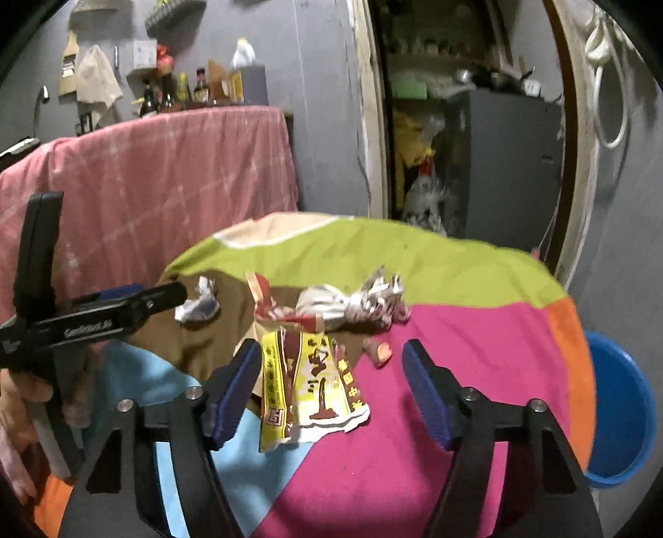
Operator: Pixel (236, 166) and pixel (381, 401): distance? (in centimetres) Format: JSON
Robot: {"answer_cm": 46.8}
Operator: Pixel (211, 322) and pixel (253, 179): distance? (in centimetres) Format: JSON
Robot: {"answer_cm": 37.1}
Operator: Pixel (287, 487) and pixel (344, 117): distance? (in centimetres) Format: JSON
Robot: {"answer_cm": 75.2}
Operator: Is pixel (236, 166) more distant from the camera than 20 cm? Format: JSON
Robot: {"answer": true}
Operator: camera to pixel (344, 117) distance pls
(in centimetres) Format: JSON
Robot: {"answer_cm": 60.7}
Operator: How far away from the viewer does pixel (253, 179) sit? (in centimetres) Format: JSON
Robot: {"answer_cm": 49.5}
